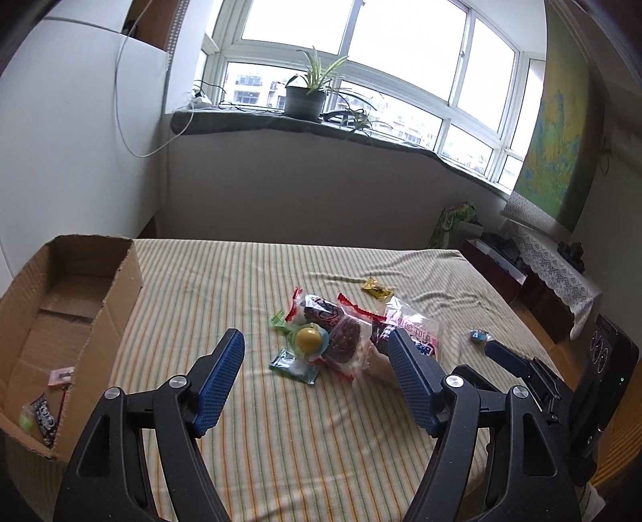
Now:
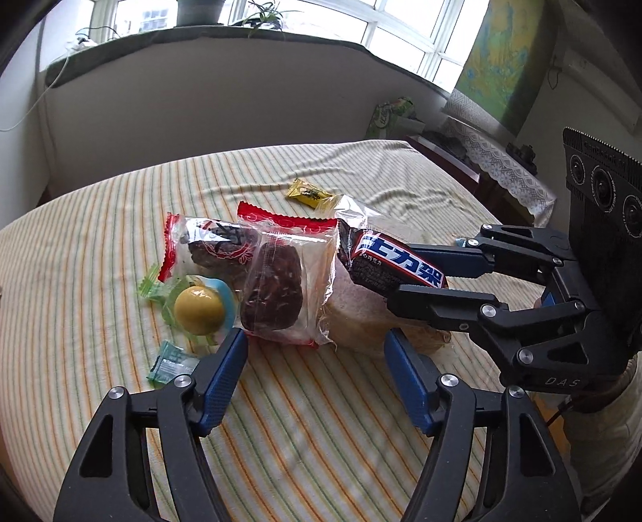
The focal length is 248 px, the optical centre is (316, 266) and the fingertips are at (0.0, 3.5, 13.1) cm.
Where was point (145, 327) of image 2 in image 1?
[271, 340]
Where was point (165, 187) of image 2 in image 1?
[285, 263]
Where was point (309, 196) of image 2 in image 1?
[376, 290]
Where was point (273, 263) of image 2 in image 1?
[344, 329]
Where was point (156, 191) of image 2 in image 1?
[279, 264]
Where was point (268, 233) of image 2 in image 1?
[347, 314]
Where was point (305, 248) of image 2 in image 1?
[364, 327]
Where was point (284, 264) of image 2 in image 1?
[350, 331]
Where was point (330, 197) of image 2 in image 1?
[389, 293]
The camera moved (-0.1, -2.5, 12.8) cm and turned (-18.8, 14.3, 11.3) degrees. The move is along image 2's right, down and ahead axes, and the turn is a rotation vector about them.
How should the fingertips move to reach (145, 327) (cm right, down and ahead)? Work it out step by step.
Same point in image 1: (271, 340)
Lens distortion: too large to triangulate
Depth ~ 11.6 cm
Right of the camera ~ -9.9 cm
Down from the camera ~ 3.5 cm
Offset = (right, down, depth) - fingertips = (-9.9, 3.5, 11.6) - (0.0, 3.5, 13.1) = (-9.9, 0.0, -1.5) cm
Between the fingers? no
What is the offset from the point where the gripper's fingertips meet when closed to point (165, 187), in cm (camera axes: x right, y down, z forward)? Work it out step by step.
Same point in image 1: (285, 263)
Lens distortion: too large to triangulate
Depth ~ 19.3 cm
Right of the camera ~ -14.2 cm
Down from the camera ~ -7.5 cm
Offset = (right, down, depth) - fingertips = (-14.2, -7.5, 19.3) - (0.0, 3.5, 13.1) = (-14.2, -11.0, 6.2) cm
Between the fingers? no
